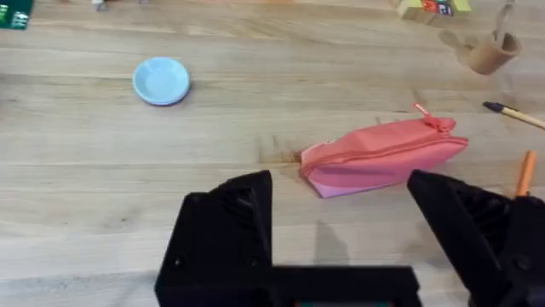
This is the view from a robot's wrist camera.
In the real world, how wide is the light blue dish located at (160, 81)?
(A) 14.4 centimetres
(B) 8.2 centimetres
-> (B)
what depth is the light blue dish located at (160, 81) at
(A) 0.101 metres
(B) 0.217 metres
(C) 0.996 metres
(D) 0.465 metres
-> (D)
